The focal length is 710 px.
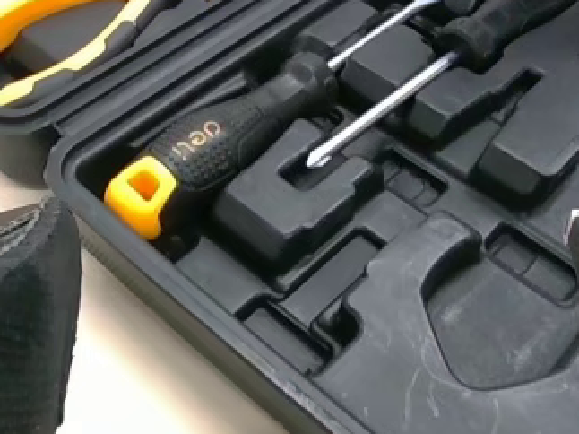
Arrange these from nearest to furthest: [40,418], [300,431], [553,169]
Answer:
[40,418]
[300,431]
[553,169]

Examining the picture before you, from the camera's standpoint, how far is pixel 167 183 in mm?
200

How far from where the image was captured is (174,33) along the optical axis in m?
0.237

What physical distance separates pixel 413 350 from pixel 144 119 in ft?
0.349

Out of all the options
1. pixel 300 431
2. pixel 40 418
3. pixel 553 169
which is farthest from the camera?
pixel 553 169

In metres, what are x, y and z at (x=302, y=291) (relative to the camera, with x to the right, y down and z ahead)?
(0.003, 0.021, 0.198)

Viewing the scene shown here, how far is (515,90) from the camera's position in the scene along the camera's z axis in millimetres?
245

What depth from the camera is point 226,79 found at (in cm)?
23.5

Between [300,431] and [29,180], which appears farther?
[29,180]

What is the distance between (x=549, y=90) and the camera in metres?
0.238

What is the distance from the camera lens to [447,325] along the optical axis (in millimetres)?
190

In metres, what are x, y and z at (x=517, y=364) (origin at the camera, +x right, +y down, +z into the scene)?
(0.060, 0.039, 0.183)

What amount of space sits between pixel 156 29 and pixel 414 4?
9.6 cm

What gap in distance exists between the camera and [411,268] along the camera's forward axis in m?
0.192

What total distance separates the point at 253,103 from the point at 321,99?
0.025 metres

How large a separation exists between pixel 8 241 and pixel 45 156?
0.498 ft

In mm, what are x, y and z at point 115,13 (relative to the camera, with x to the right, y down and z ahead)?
(-60, -70, 250)

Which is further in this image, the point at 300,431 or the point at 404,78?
the point at 404,78

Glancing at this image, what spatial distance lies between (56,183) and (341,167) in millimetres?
83

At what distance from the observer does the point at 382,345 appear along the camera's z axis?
6.88 inches

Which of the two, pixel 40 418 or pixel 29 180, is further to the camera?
pixel 29 180

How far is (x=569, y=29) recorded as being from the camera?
0.856 ft

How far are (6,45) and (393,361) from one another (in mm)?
170
